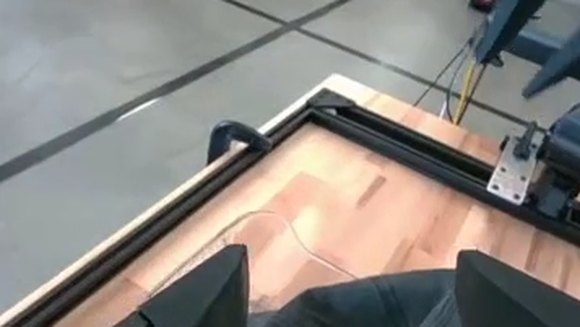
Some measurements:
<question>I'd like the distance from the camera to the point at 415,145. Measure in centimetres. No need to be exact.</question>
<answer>78 centimetres</answer>
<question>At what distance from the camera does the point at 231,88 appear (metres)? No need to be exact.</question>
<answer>2.51 metres</answer>
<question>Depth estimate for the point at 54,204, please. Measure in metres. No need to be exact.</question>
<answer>1.73 metres</answer>
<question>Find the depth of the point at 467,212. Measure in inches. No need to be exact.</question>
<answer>27 inches</answer>
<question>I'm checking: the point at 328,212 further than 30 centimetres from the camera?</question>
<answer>yes</answer>
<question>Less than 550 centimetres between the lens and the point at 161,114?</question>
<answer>yes</answer>
